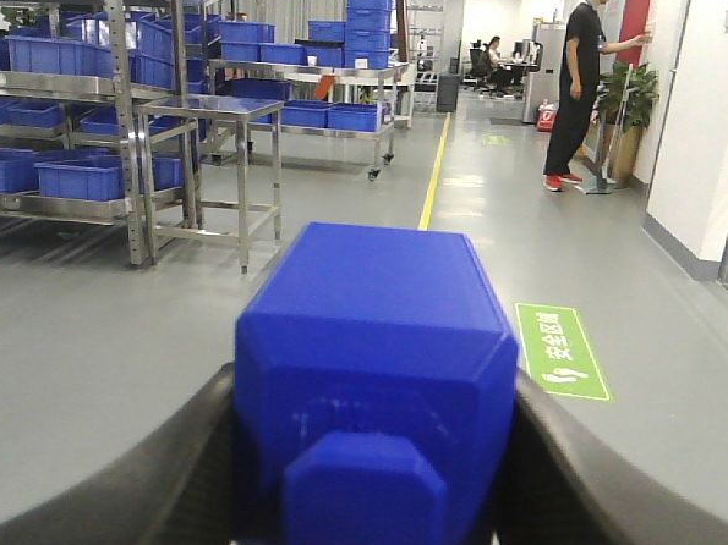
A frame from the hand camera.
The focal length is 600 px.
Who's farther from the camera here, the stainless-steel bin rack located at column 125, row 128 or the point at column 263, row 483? stainless-steel bin rack located at column 125, row 128
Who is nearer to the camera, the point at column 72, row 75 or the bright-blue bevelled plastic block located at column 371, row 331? bright-blue bevelled plastic block located at column 371, row 331
